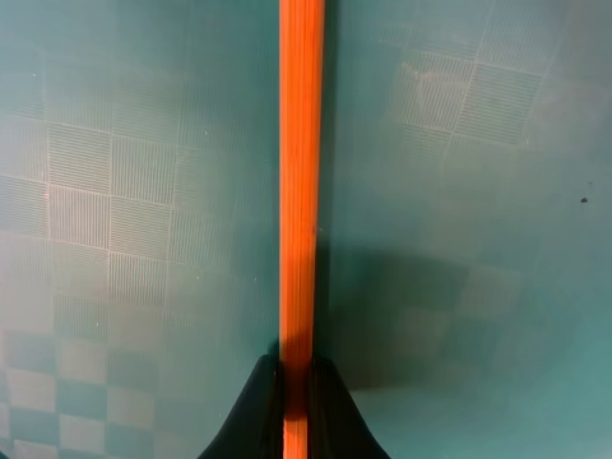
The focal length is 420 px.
lens-to-pixel [578, 144] distance (cm): 7.9
lens-to-pixel [333, 440] distance (cm): 5.9
lens-to-pixel [171, 134] distance (cm): 7.8
lens-to-pixel [91, 237] distance (cm): 8.6
lens-to-pixel [319, 180] distance (cm): 8.2
lens-to-pixel [153, 27] distance (cm): 7.2
